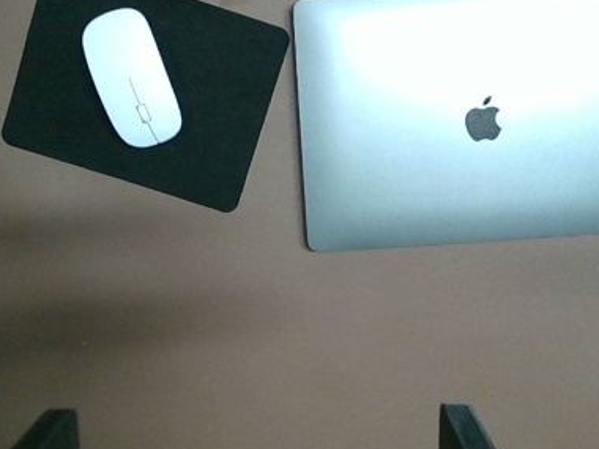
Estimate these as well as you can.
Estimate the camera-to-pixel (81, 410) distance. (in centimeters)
56.2 cm.
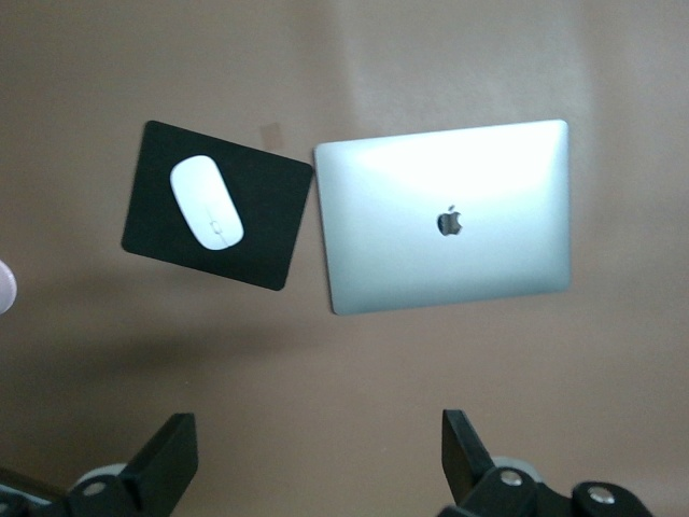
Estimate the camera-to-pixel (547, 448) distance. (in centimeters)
57.7 cm.
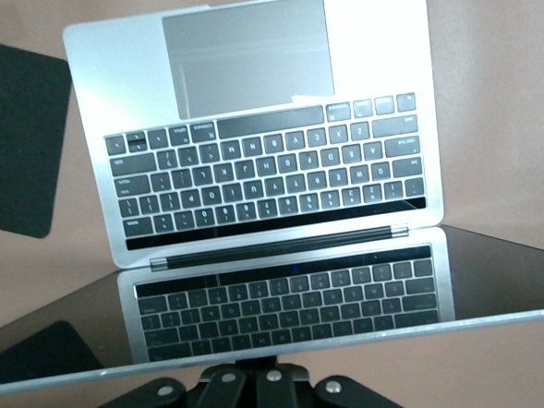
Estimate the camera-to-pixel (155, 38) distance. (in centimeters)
30.5 cm.
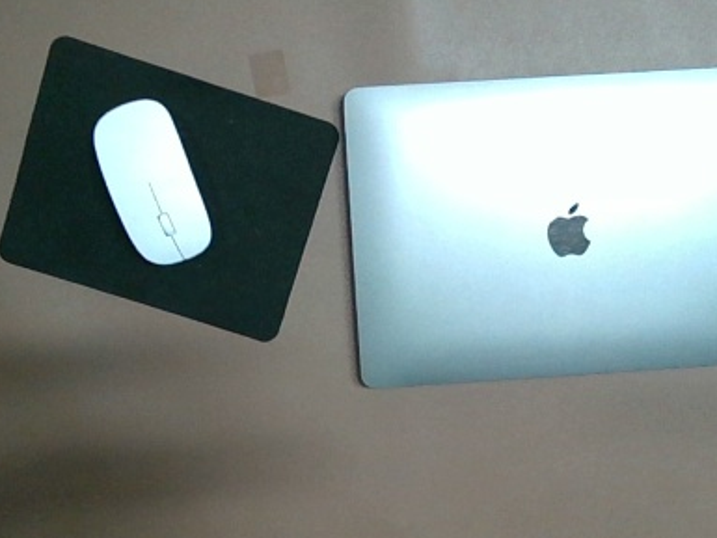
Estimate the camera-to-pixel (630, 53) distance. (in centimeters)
51.2 cm.
